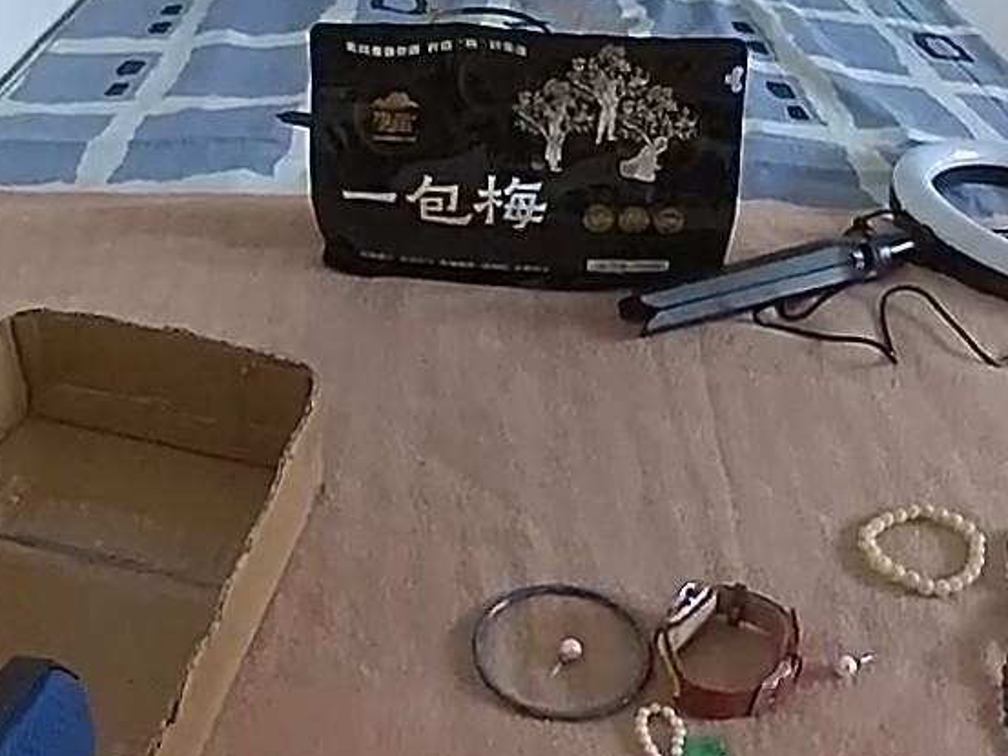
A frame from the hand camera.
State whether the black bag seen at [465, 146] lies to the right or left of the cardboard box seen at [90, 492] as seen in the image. Right
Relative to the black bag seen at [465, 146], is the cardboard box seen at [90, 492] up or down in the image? Down
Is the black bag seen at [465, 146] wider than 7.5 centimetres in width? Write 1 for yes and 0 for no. 1
